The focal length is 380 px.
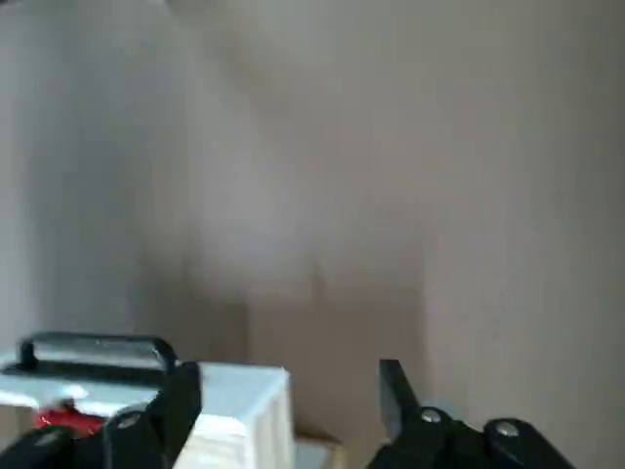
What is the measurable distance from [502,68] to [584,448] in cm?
36.0

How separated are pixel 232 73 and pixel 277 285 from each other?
0.238m

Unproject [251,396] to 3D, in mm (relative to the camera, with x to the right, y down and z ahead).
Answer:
(-46, 118, 278)

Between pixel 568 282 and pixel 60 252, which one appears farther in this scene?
pixel 60 252

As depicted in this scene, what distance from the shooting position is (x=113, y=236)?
48.8cm

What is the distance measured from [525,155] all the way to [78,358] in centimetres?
44.2

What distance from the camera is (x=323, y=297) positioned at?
0.412 metres

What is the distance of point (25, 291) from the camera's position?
0.551 metres

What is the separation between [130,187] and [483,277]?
0.419m

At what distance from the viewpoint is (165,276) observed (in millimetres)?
471

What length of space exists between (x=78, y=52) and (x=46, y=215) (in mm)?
221

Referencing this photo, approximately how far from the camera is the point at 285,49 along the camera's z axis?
1.280 feet

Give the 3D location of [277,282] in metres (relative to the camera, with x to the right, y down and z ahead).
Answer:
(-0.040, 0.053, 0.426)

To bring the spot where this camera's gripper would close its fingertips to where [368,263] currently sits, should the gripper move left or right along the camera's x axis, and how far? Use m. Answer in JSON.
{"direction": "right", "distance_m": 0.065}

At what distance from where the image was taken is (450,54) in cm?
34.5

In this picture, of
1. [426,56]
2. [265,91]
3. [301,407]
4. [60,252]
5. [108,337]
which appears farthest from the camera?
[60,252]

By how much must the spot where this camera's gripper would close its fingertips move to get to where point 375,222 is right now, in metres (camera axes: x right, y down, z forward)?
(0.071, -0.069, 0.229)

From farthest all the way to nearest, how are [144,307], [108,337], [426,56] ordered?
[144,307] > [426,56] > [108,337]

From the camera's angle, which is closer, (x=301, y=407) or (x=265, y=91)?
(x=265, y=91)

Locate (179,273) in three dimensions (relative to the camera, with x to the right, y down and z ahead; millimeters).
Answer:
(-166, 45, 464)

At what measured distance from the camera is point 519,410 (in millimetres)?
367

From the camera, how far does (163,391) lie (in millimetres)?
119

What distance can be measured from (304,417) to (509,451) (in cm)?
39.1

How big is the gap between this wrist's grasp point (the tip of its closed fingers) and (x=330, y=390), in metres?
0.295

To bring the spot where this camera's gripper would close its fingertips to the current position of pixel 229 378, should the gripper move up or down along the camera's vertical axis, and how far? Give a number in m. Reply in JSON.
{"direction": "down", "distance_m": 0.063}

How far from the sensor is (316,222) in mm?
403

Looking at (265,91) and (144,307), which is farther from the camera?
(144,307)
